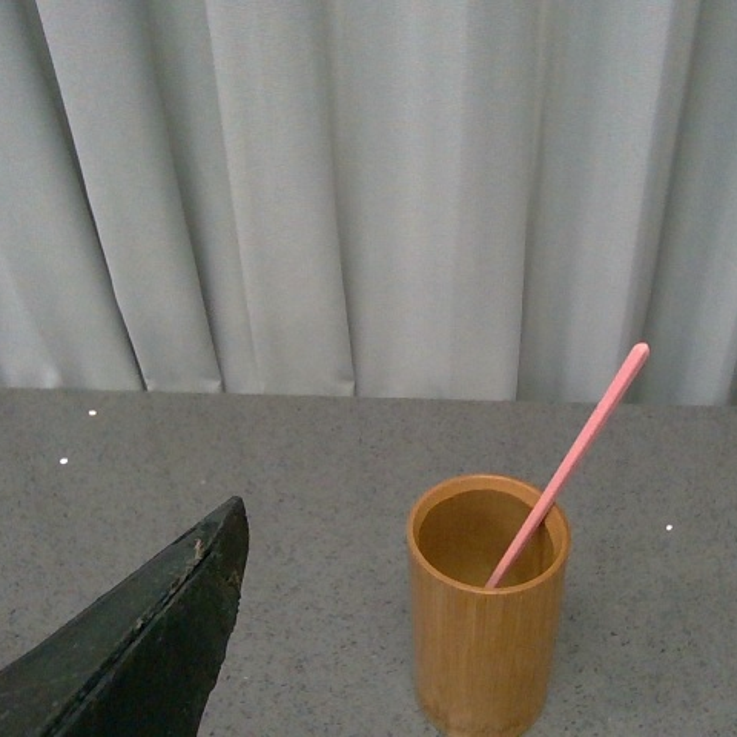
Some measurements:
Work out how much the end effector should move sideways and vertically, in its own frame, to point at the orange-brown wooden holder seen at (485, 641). Go 0.6 inches right and 7.4 inches down.
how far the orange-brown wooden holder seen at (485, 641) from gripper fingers 8.6 inches from the fingertips.
